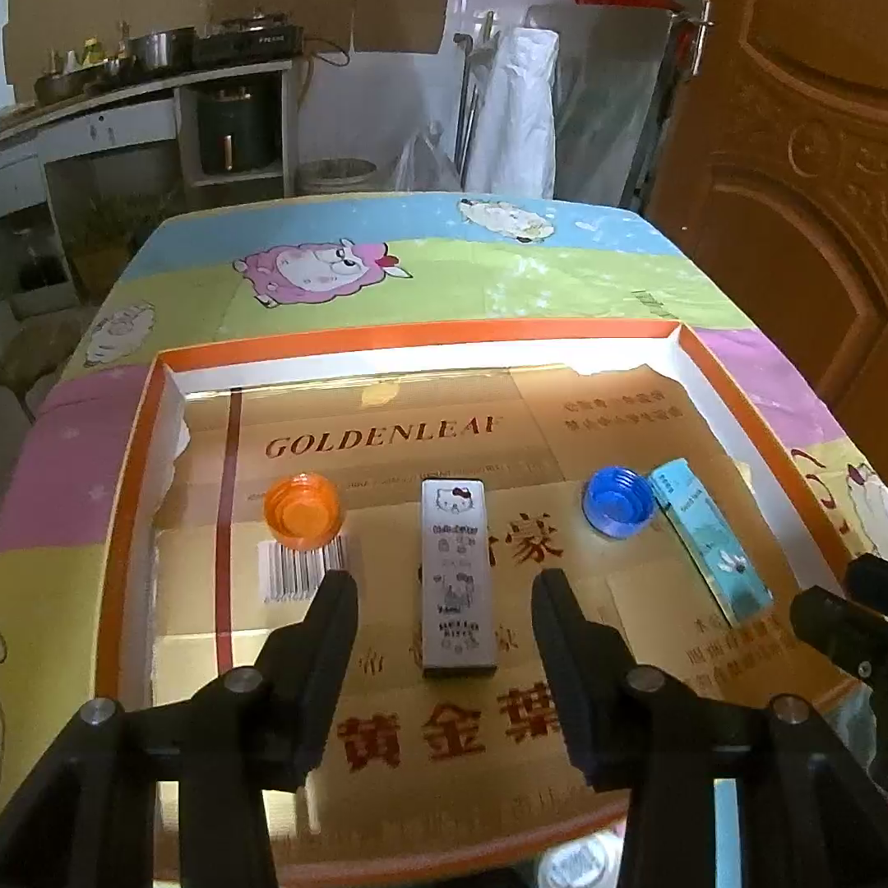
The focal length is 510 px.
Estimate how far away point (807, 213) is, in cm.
52.7
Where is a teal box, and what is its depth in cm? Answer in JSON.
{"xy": [705, 536], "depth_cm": 19.7}
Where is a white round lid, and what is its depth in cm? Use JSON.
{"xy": [578, 873], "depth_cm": 11.3}
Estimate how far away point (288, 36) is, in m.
0.978
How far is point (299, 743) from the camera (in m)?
0.067
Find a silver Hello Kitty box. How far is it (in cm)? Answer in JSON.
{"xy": [456, 552], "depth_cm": 18.2}
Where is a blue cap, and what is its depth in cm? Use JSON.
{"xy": [619, 503], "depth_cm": 21.0}
